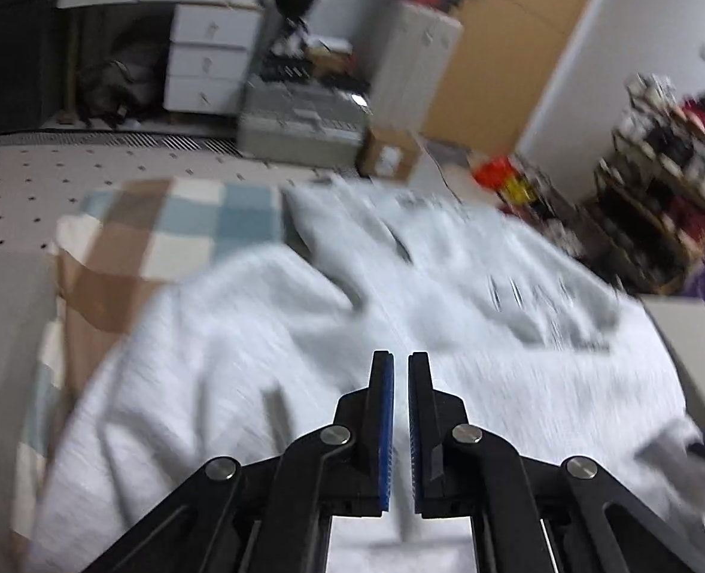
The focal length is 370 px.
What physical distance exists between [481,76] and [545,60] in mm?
401

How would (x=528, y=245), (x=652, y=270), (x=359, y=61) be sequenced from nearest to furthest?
(x=528, y=245)
(x=652, y=270)
(x=359, y=61)

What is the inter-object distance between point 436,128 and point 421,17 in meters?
0.78

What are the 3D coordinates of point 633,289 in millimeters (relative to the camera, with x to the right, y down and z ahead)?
(1016, 22, 1061)

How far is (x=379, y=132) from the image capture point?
126.8 cm

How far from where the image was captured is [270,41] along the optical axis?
1144 mm

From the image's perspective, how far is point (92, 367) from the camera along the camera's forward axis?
179 mm

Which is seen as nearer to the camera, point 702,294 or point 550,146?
point 702,294

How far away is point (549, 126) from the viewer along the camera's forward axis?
166.3 centimetres

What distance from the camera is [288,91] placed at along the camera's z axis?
1.02 meters

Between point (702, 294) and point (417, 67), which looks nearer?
point (702, 294)

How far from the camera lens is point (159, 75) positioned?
3.655 feet

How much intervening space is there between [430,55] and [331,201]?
1.14m

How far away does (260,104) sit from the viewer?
1037 mm

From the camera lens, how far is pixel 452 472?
0.226ft

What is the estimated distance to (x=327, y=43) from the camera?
121.7cm

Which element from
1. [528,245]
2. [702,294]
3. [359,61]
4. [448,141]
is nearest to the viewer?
[528,245]

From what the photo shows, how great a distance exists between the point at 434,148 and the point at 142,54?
143.8cm

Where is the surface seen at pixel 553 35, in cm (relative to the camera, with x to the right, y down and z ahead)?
(101.3, -132.7, 138.8)

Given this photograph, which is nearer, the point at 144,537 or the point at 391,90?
the point at 144,537

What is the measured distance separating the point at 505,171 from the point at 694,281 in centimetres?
99.6

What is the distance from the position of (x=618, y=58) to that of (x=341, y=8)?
1337mm

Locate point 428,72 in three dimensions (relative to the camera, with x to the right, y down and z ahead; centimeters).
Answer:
(26.6, -80.2, 119.3)
